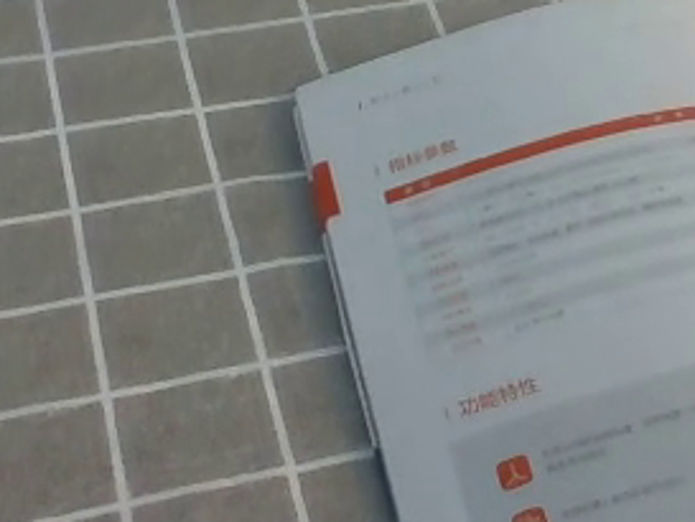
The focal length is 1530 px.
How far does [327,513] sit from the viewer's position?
44.2 cm

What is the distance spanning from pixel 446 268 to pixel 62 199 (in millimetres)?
136

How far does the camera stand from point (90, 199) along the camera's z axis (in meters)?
0.525

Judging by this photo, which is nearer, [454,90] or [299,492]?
[299,492]

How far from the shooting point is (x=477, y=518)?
1.398ft

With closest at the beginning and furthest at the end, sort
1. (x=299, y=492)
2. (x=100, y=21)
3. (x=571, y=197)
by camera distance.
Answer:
(x=299, y=492) < (x=571, y=197) < (x=100, y=21)

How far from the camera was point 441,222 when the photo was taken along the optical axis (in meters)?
0.494

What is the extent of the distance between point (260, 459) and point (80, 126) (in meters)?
0.158

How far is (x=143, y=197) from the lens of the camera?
1.724 ft

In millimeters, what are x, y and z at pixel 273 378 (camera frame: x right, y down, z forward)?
(-23, 36, 474)

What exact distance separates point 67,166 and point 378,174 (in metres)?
0.109

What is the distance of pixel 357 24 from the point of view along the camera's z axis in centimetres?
58.7

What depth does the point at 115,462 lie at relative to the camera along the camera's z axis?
0.454 meters

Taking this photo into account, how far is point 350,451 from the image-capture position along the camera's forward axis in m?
0.456

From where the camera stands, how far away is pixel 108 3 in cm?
59.4

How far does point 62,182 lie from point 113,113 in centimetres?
3.7

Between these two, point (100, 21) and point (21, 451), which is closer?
point (21, 451)

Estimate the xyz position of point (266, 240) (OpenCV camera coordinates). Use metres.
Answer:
(-0.027, -0.007, 0.512)

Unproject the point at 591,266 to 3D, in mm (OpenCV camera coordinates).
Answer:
(75, 2, 470)

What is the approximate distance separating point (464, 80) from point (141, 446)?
171 millimetres

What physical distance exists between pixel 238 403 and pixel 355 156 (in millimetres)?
102

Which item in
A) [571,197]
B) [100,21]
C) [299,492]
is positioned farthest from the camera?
[100,21]
